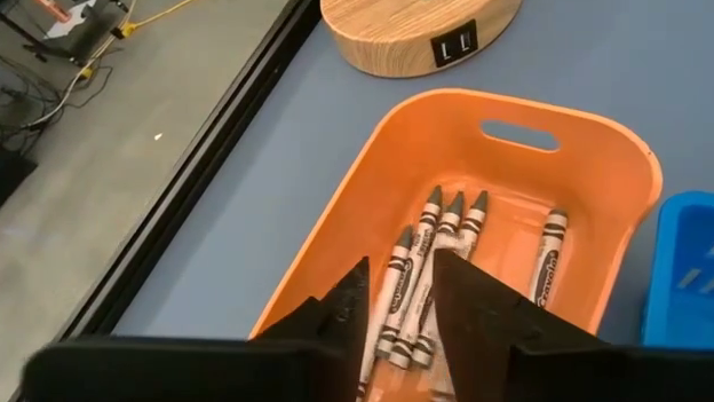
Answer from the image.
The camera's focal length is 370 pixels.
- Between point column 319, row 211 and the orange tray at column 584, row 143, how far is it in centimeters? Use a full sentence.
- The actual distance between the orange tray at column 584, row 143 and point column 319, row 211 is close to 14.3 cm.
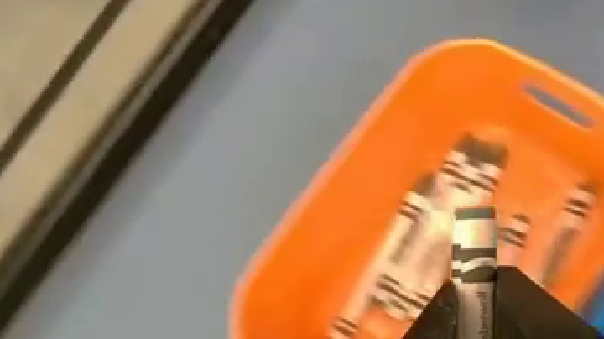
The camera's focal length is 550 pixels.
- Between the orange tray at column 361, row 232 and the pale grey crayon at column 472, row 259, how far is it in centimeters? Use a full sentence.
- The actual distance between the pale grey crayon at column 472, row 259 and the orange tray at column 361, row 232 is close to 15.0 cm.
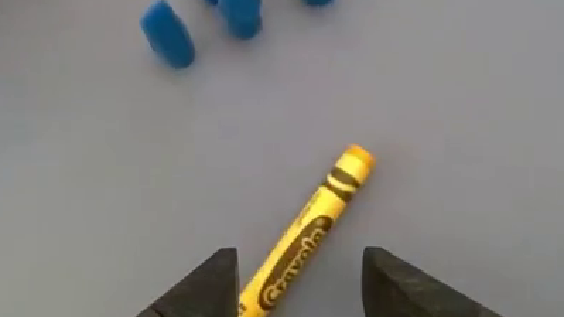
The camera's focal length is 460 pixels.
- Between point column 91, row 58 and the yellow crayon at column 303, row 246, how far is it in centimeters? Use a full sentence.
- The actual distance between the yellow crayon at column 303, row 246 and point column 91, row 58 is close to 8.7 cm.
